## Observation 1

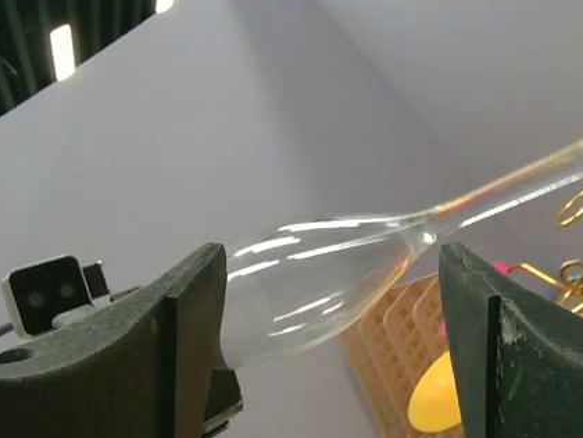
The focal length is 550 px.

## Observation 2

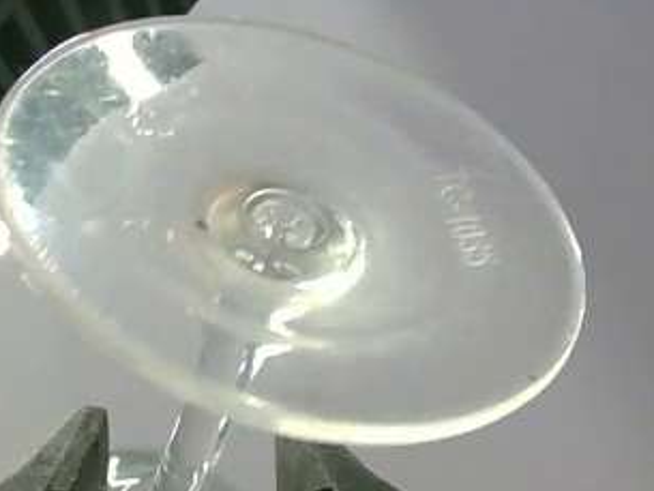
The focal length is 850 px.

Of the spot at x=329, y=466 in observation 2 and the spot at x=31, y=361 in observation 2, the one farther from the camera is the spot at x=31, y=361 in observation 2.
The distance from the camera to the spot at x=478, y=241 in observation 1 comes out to 1.069 m.
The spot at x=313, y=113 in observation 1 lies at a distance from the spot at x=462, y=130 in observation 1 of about 0.288 m.
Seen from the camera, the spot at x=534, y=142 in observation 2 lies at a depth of 0.716 m.
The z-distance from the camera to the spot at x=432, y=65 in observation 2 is 0.733 m.
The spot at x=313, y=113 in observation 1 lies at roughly 1.028 m from the camera.
